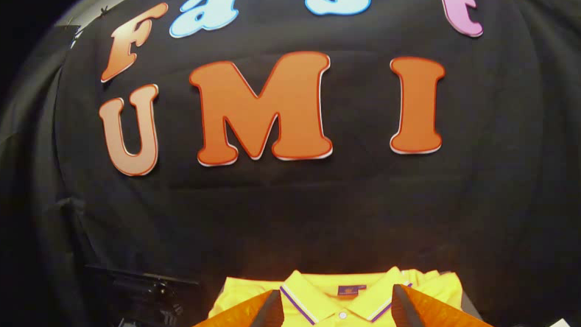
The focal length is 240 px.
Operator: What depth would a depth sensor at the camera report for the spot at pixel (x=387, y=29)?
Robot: about 566 mm
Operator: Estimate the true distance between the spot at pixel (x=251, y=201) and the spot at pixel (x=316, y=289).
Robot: about 432 mm
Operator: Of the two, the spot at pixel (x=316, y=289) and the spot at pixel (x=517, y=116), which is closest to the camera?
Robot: the spot at pixel (x=316, y=289)
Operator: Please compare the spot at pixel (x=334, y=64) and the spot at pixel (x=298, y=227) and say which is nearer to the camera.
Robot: the spot at pixel (x=334, y=64)
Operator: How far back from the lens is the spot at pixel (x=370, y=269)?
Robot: about 716 mm
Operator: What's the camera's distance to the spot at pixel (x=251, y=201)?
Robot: about 696 mm
